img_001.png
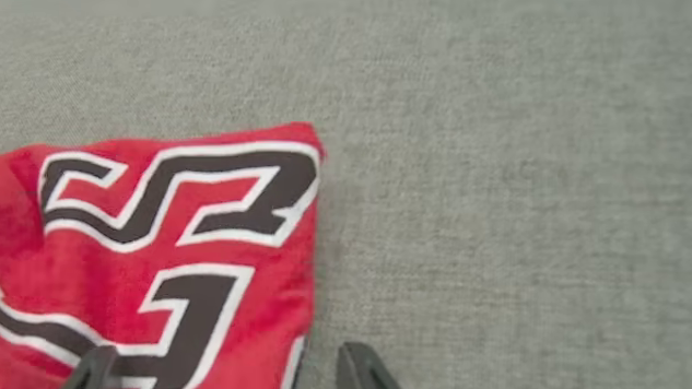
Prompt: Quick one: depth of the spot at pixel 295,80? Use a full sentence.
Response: The z-distance from the camera to the spot at pixel 295,80 is 16.0 cm.

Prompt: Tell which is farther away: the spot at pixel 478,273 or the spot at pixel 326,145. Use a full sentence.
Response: In terms of distance to the camera, between the spot at pixel 478,273 and the spot at pixel 326,145 the larger belongs to the spot at pixel 326,145.

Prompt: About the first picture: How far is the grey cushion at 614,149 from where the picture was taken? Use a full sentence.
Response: Relative to the camera, the grey cushion at 614,149 sits at a depth of 12.1 cm.

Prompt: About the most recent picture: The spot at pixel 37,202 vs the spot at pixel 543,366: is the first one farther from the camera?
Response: yes

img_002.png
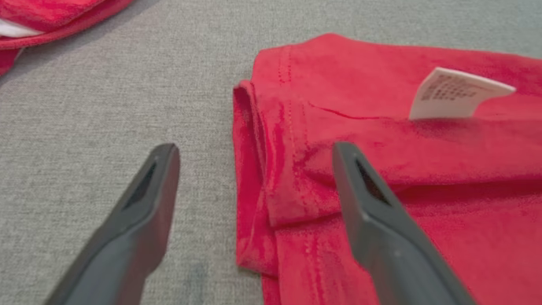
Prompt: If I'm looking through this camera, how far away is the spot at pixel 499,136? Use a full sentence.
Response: Along the camera's viewing axis, the spot at pixel 499,136 is 15.9 cm out.

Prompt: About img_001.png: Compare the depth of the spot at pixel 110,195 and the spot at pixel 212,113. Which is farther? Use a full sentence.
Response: Comparing the spot at pixel 110,195 with the spot at pixel 212,113, the object at greater depth is the spot at pixel 212,113.

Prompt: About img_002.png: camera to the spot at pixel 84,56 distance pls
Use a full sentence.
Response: The spot at pixel 84,56 is at a depth of 21.4 cm.

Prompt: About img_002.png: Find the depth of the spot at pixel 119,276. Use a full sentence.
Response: Looking through the camera, the spot at pixel 119,276 is about 6.9 cm away.

